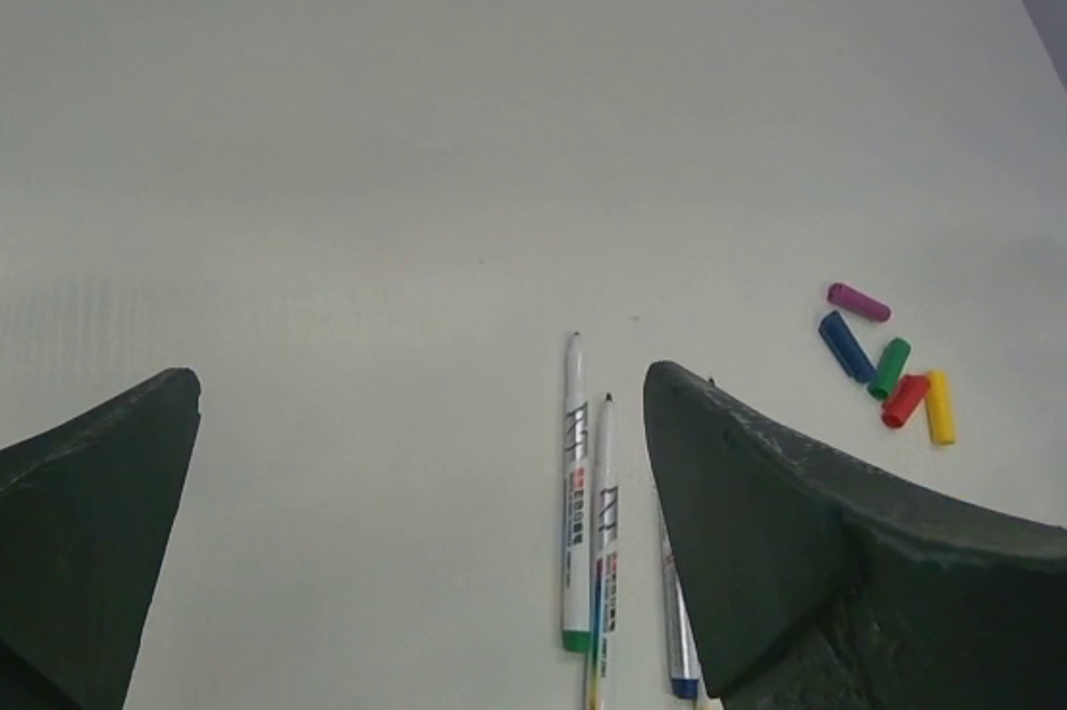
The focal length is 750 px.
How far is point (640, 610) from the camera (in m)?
0.305
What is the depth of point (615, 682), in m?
0.286
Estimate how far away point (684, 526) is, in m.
0.121
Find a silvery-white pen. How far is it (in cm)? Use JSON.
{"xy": [576, 535], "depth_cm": 30.2}
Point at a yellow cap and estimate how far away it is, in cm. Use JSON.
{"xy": [940, 391], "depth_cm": 43.1}
